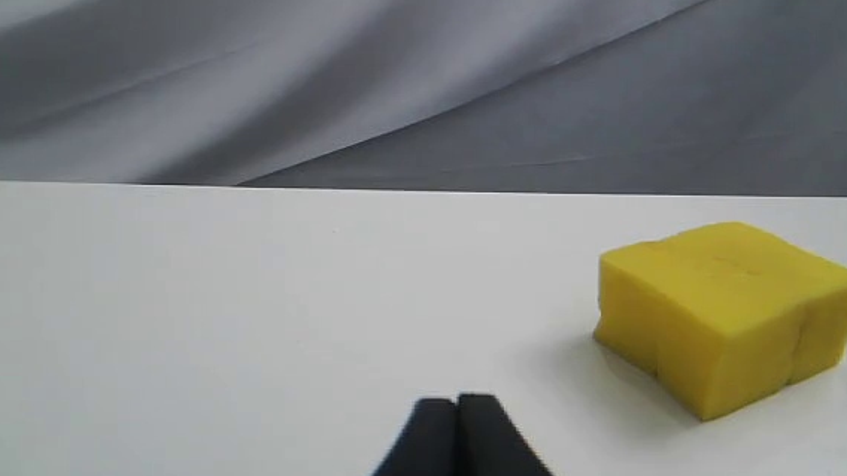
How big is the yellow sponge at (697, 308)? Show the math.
Physical span ≈ 15.3 cm
Edges: (600, 265), (829, 368)
Span in the image = √((829 - 600)² + (368 - 265)²) = 251 px
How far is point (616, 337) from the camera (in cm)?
45.9
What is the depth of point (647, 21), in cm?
116.4
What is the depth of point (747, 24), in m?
1.19
